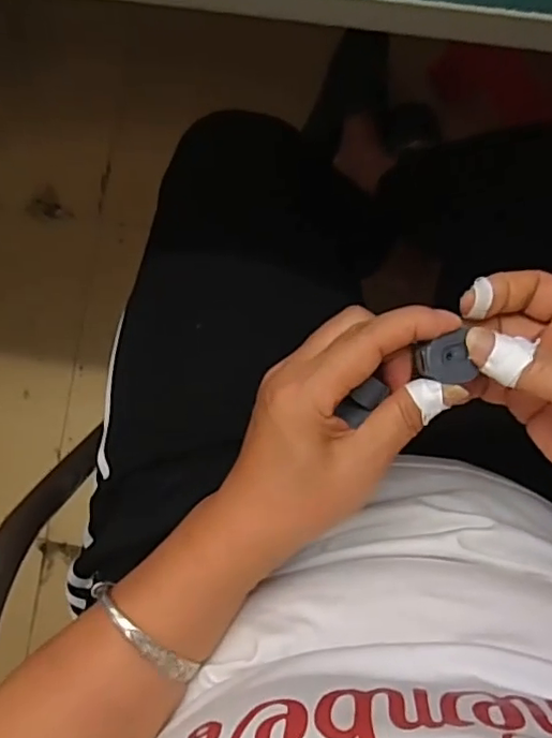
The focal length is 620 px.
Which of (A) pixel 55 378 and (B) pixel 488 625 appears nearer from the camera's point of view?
(B) pixel 488 625

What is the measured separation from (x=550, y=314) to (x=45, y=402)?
2.832 ft

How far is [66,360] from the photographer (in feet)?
3.264

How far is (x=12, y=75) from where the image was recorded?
3.537 ft

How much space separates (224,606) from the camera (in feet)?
0.984

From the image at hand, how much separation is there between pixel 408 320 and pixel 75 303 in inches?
32.48

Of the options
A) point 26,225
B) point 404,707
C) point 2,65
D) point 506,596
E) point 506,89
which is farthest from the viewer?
point 2,65

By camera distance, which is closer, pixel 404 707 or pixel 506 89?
pixel 404 707

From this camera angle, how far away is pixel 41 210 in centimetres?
98.2

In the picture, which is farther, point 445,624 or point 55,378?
point 55,378

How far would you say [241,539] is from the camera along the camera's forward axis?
0.927 feet

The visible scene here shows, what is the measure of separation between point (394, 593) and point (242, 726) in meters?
0.106

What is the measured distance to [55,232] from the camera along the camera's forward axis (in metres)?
0.985

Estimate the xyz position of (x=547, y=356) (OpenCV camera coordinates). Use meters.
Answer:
(0.114, -0.005, 0.261)

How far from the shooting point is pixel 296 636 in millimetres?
290

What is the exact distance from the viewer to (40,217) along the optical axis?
0.980 meters

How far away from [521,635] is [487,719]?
0.233ft

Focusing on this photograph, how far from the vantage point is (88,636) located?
0.943 feet

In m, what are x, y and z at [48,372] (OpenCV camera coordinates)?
(-0.362, 0.006, 0.991)

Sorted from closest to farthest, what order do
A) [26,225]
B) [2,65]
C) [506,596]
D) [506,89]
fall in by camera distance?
1. [506,596]
2. [506,89]
3. [26,225]
4. [2,65]

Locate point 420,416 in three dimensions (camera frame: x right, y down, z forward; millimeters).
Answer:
(66, 22, 282)

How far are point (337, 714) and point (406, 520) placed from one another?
13.4 cm

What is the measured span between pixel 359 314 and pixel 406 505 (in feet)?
0.414
